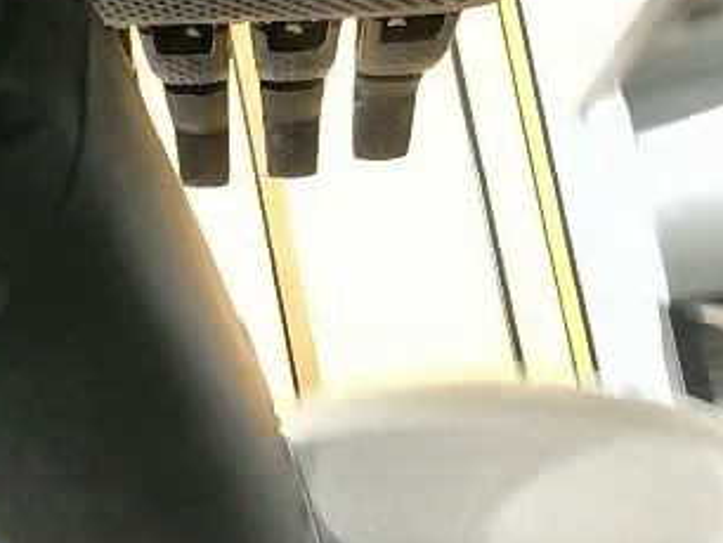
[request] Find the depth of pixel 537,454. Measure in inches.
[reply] I'd estimate 9.6 in.
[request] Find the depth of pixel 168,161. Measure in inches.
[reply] I'd estimate 2.7 in.
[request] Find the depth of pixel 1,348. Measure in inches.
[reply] I'd estimate 2.2 in.
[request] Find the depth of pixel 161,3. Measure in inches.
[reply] I'd estimate 3.6 in.
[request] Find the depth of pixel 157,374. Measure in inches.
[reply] I'd estimate 2.6 in.
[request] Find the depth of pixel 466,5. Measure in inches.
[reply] I'd estimate 3.7 in.
